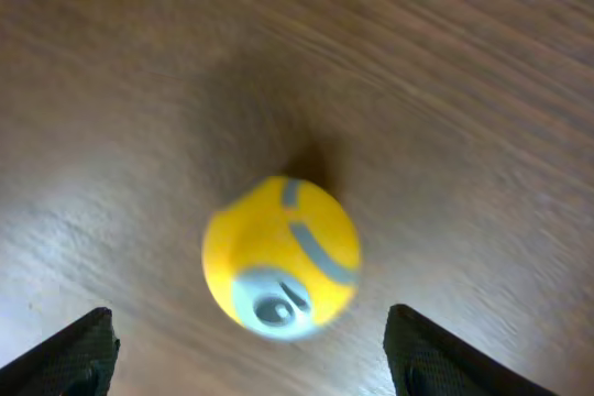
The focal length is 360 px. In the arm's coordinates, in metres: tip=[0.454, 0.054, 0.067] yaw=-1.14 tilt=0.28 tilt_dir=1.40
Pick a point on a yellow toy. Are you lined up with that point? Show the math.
Yellow toy: at (281, 253)
Spot straight below the gripper: (264, 291)
Offset right in the image ≈ 0.004 m
Offset up in the image ≈ 0.011 m
Image right, in the arm's axes = (cos(yaw), sin(yaw)) = (cos(-1.14), sin(-1.14)) = (0.418, -0.909)
Image up, in the arm's axes = (-sin(yaw), cos(yaw)) = (0.909, 0.418)
Move = offset right × image right + offset up × image up = 0.004 × (0.418, -0.909) + 0.011 × (0.909, 0.418) = (0.012, 0.001) m
Goal = tip + move = (0.454, 0.054) + (0.012, 0.001) = (0.466, 0.055) m
Length of the move = √(0.012² + 0.001²) = 0.012 m
Lined up (within 0.02 m)? 0.012 < 0.02, so yes
